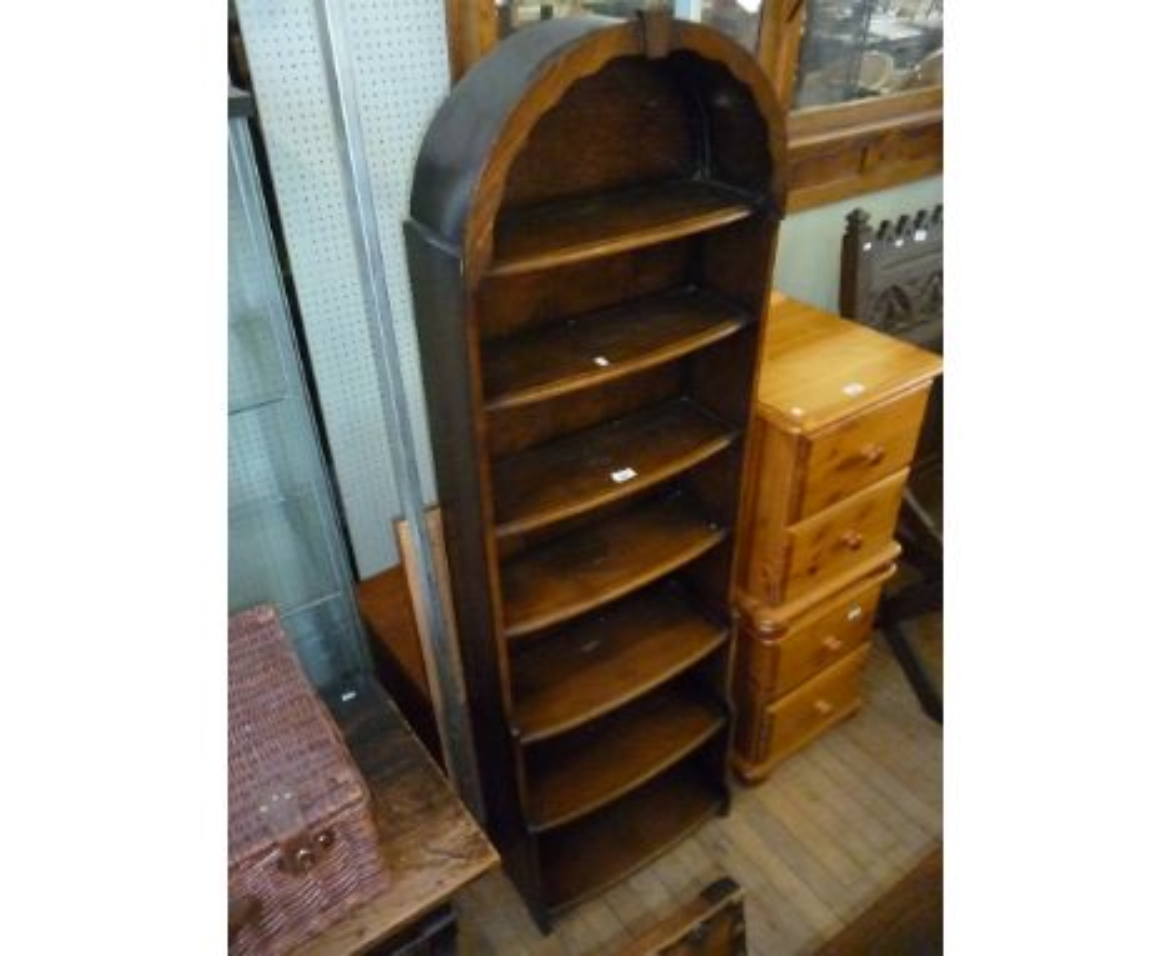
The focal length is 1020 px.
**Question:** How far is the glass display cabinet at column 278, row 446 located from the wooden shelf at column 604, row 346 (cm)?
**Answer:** 49.7 cm

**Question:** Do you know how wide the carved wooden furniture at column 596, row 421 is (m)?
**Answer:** 0.481 m

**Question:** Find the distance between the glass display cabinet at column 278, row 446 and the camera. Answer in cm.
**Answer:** 148.7 cm

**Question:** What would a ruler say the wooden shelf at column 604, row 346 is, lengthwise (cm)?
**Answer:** 39.8 cm

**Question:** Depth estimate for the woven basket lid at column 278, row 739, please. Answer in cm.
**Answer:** 139.5 cm

